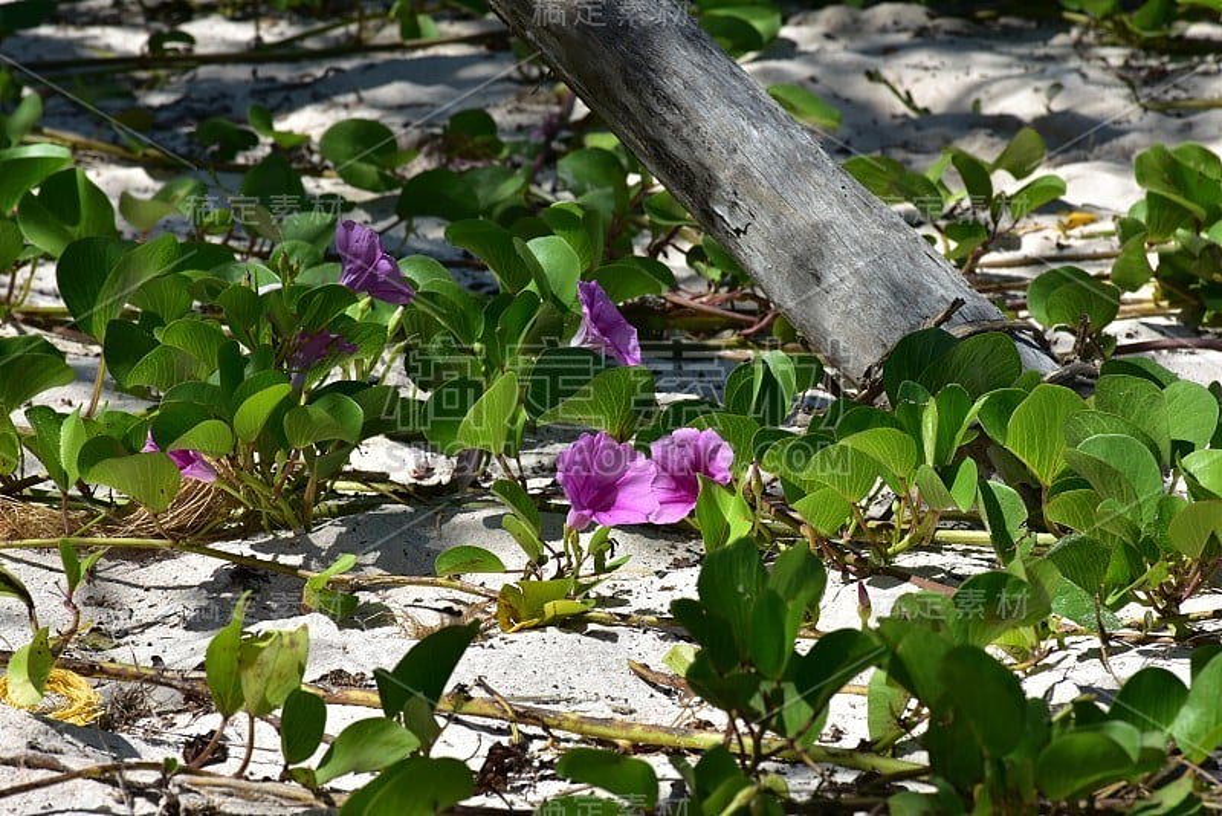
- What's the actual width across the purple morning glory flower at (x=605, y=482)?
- ~5.5 cm
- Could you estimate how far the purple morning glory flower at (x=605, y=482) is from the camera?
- ~108.0 cm
